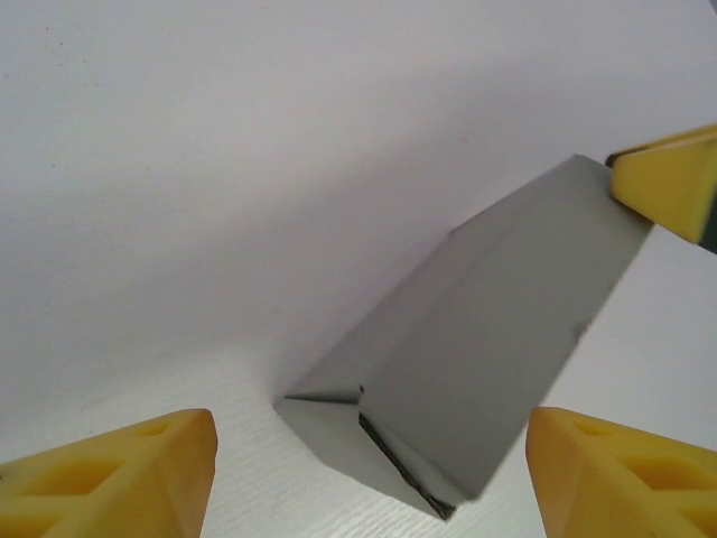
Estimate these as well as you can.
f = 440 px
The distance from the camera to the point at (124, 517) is 62 mm.
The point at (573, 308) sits 139 mm from the camera.
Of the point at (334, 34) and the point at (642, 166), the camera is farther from the point at (334, 34).
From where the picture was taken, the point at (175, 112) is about 229 mm away.
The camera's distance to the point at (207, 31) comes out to 248 mm.
